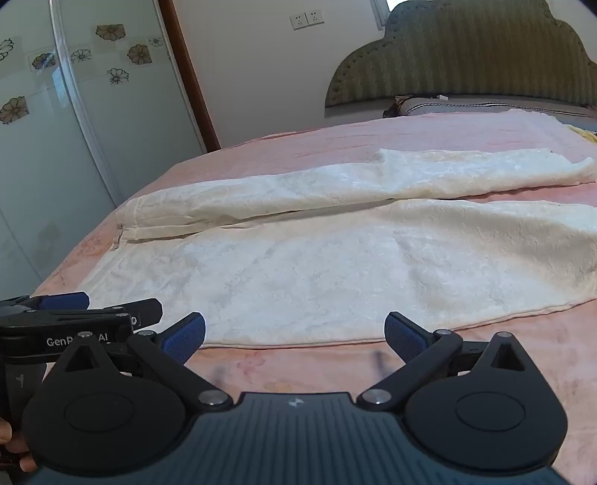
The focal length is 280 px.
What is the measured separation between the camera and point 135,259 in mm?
374

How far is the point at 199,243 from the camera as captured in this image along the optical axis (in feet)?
1.165

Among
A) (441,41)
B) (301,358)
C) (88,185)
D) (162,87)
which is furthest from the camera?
(162,87)

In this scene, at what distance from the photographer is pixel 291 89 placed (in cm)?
139.9

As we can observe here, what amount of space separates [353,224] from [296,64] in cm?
143.3

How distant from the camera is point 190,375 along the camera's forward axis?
0.066m

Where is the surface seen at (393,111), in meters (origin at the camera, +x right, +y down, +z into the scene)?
(0.464, -0.716, 1.224)

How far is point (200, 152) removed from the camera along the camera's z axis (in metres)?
1.583

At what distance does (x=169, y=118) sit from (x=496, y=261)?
1614 millimetres

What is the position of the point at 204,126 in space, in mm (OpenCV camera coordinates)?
(-612, -806, 1566)

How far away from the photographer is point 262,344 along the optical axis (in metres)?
0.211

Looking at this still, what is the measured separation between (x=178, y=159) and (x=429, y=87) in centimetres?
141.8

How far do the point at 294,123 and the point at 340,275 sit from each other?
4.921ft

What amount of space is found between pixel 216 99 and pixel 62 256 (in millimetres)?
1289

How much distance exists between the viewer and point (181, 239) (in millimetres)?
386

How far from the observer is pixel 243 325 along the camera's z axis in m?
0.229

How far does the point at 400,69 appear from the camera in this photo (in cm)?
115.9

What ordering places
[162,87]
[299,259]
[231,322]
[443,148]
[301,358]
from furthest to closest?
1. [162,87]
2. [443,148]
3. [299,259]
4. [231,322]
5. [301,358]

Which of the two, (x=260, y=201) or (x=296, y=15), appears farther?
(x=296, y=15)

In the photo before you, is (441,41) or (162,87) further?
(162,87)

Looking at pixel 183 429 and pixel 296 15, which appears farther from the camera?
pixel 296 15

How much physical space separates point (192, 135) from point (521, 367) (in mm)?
1786

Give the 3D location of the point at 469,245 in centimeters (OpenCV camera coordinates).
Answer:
(16.9, -0.9, 24.4)
